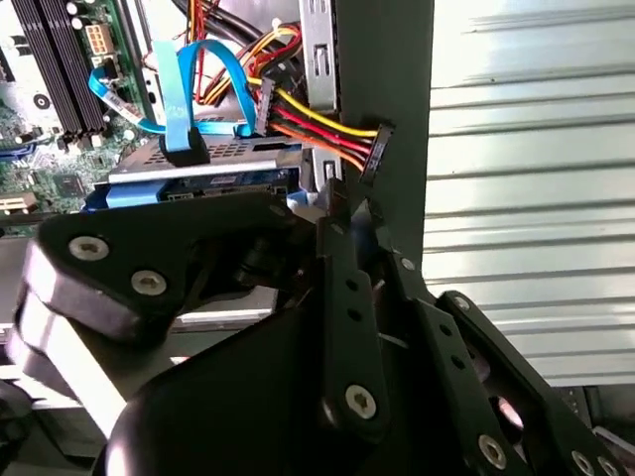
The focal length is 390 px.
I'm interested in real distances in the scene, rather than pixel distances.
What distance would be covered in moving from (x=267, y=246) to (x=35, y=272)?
0.182 feet

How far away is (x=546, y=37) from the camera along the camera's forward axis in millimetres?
298

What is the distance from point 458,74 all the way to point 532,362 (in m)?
0.360

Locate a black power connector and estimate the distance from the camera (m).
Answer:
(375, 149), 0.151 m

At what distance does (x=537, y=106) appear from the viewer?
325mm

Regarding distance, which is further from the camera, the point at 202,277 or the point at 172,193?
the point at 172,193

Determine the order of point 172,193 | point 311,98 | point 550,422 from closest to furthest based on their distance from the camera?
1. point 550,422
2. point 311,98
3. point 172,193

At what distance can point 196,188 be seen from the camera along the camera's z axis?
0.202m

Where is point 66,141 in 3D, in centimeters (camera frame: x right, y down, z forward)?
(-20.0, -7.6, 31.1)

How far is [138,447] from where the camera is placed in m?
0.051

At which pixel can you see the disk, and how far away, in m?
(223, 182), 0.202 m

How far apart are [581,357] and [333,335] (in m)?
0.525

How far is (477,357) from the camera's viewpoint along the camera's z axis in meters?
0.109

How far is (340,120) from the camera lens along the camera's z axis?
0.163 metres

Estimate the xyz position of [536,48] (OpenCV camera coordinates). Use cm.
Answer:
(17.2, -14.7, 30.3)

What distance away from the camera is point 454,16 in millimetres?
292

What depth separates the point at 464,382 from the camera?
0.080 meters

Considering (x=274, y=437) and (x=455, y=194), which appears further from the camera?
(x=455, y=194)

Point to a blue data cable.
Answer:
(184, 94)

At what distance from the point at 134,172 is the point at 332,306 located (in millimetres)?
163
